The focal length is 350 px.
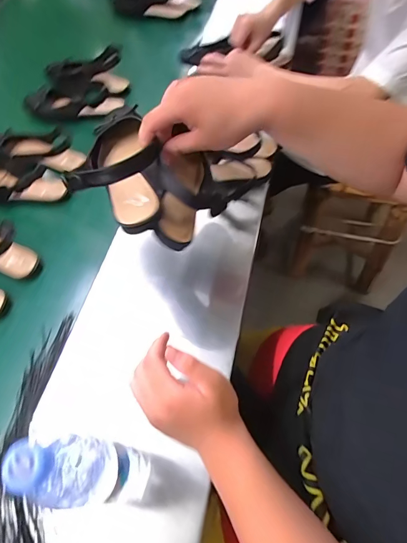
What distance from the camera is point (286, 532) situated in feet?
1.121

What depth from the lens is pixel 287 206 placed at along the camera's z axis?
4.976 ft

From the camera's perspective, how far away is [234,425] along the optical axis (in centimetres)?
37.9

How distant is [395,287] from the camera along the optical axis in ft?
4.240

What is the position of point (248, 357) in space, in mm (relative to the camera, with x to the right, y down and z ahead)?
(77, 147, 596)

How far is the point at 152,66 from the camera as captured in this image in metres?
1.351

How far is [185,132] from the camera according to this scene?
410 millimetres

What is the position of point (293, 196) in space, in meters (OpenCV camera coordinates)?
(0.384, -0.320, 1.494)

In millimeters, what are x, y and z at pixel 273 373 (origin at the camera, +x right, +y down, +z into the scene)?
(114, 168, 572)

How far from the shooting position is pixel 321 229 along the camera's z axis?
3.762ft

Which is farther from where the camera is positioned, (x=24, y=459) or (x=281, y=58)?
(x=281, y=58)

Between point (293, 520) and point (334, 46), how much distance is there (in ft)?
6.514

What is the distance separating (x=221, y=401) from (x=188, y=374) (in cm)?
4.6

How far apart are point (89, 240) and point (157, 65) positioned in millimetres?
1043

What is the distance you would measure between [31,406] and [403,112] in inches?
24.41

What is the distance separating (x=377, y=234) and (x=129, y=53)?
1.141m

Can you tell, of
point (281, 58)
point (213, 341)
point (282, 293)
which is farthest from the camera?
point (282, 293)

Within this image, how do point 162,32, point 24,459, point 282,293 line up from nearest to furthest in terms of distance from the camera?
point 24,459, point 162,32, point 282,293

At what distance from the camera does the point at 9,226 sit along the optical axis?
0.599 meters

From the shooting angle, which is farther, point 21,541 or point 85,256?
point 85,256

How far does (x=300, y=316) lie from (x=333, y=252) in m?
0.310

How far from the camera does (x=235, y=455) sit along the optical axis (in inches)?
14.46

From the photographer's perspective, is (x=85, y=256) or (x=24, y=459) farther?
(x=85, y=256)
